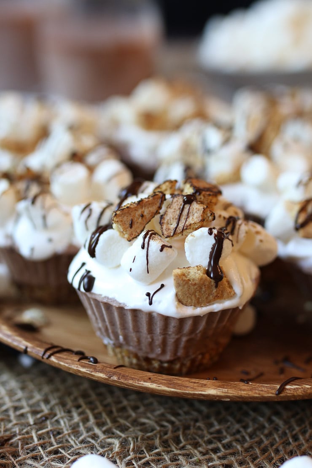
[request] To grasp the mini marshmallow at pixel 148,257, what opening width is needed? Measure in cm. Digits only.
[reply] 2
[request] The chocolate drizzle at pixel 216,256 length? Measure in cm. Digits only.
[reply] 2
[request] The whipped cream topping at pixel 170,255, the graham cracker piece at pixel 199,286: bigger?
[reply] whipped cream topping
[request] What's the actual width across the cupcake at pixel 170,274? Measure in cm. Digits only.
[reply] 7
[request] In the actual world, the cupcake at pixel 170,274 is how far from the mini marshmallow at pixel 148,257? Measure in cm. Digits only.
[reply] 1
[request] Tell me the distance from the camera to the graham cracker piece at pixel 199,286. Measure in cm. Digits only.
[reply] 26
